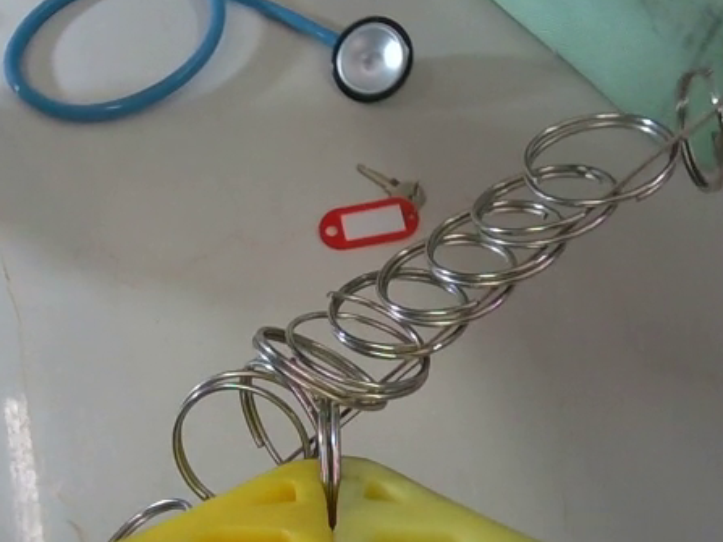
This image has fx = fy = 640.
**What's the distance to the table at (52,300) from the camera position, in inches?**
11 in

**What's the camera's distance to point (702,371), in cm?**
29 cm

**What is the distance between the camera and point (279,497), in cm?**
8 cm

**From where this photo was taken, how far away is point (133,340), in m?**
0.28 m

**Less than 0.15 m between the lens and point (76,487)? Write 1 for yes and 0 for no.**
0

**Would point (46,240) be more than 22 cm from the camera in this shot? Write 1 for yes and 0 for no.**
1

